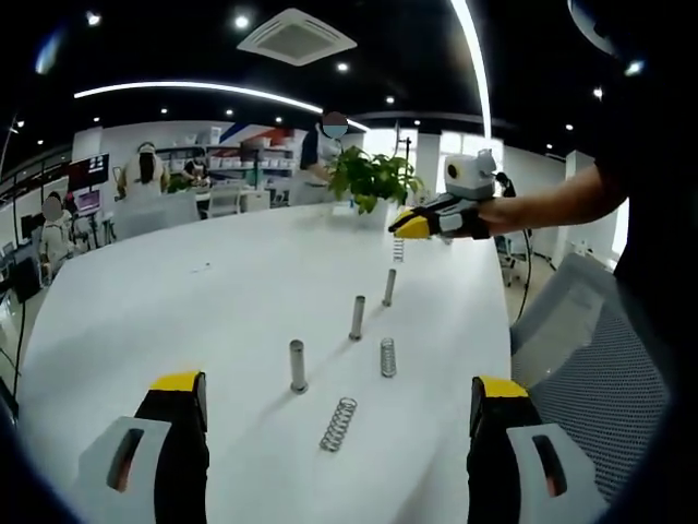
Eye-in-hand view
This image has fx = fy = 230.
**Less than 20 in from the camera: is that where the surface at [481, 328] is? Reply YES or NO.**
YES

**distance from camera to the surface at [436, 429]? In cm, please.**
15.6 cm

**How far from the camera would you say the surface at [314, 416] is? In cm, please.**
17.0 cm

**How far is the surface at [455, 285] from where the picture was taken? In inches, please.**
17.5 in

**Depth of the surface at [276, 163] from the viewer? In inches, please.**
190.8 in

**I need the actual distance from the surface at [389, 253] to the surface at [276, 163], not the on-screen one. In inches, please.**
205.2 in

